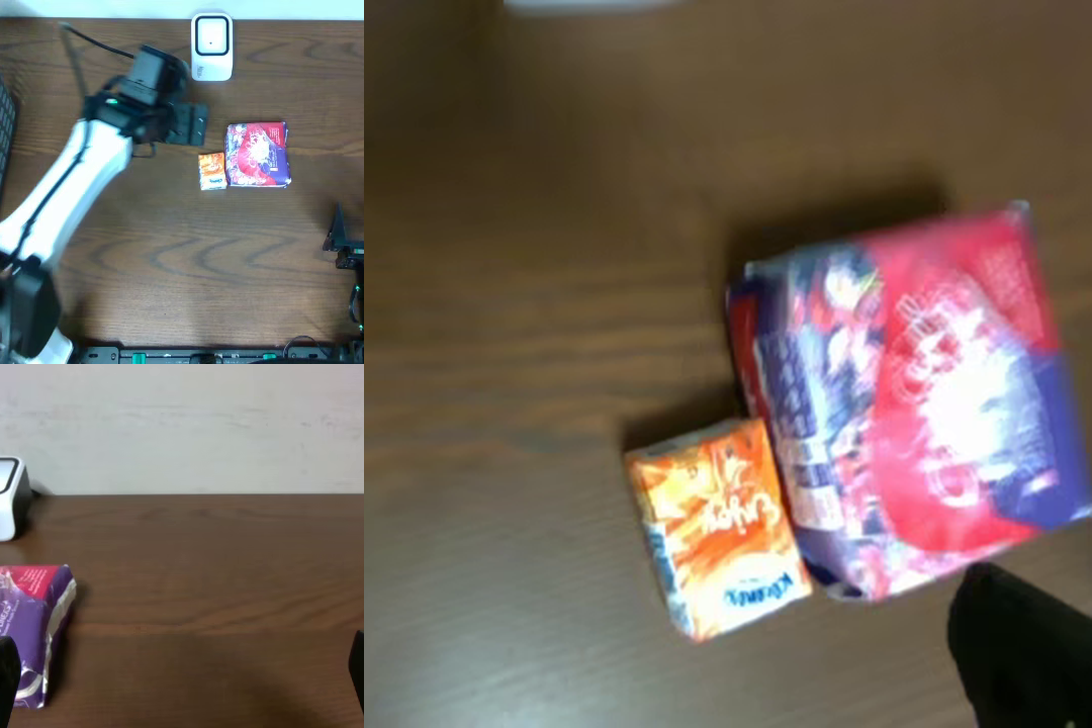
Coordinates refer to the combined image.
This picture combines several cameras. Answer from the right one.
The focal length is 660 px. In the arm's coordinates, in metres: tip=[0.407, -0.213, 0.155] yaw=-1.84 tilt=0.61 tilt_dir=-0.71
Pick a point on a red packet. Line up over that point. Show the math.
Red packet: at (915, 394)
Where the gripper would land: (510, 488)
Gap right in the picture ≈ 0.135 m
Gap up in the picture ≈ 0.036 m
Picture right, in the arm's axes = (cos(yaw), sin(yaw)) = (cos(-1.84), sin(-1.84)) = (-0.266, -0.964)
Picture up, in the arm's axes = (-sin(yaw), cos(yaw)) = (0.964, -0.266)
Move = gap right × picture right + gap up × picture up = 0.135 × (-0.266, -0.964) + 0.036 × (0.964, -0.266) = (-0.001, -0.140) m
Goal = tip + move = (0.407, -0.213) + (-0.001, -0.140) = (0.406, -0.353) m
Length of the move = √((-0.001)² + (-0.140)²) = 0.140 m
Lined up before moving (within 0.02 m)? 0.140 ≥ 0.02, so no
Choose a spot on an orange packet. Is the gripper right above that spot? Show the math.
Orange packet: at (719, 526)
Where the gripper would land: (510, 488)
Gap right in the picture ≈ 0.074 m
Gap up in the picture ≈ -0.012 m
Picture right, in the arm's axes = (cos(yaw), sin(yaw)) = (cos(-1.84), sin(-1.84)) = (-0.266, -0.964)
Picture up, in the arm's axes = (-sin(yaw), cos(yaw)) = (0.964, -0.266)
Move = gap right × picture right + gap up × picture up = 0.074 × (-0.266, -0.964) + (-0.012) × (0.964, -0.266) = (-0.031, -0.068) m
Goal = tip + move = (0.407, -0.213) + (-0.031, -0.068) = (0.376, -0.281) m
Length of the move = √((-0.031)² + (-0.068)²) = 0.075 m
Lined up (within 0.02 m)? 0.075 ≥ 0.02, so no
